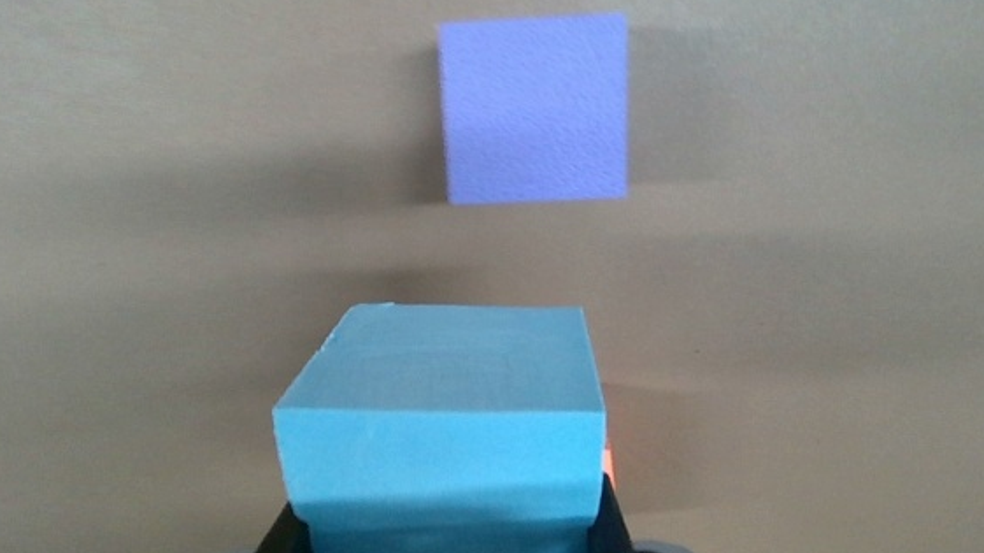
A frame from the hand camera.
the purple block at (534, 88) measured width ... 5.7 cm
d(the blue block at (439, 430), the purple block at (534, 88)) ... 12.5 cm
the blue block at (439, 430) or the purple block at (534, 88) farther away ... the purple block
